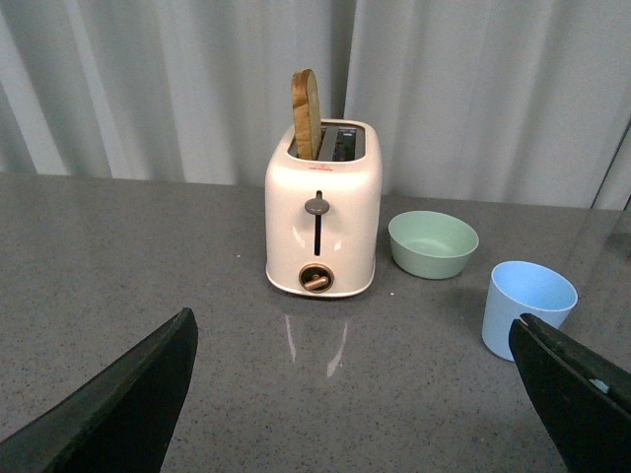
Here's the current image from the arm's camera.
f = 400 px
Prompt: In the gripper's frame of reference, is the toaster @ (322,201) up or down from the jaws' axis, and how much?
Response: 3.4 in down

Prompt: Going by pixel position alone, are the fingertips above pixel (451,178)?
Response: no

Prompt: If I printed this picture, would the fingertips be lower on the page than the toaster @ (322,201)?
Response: yes

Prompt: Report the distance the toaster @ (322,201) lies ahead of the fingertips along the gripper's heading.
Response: around 10.7 in

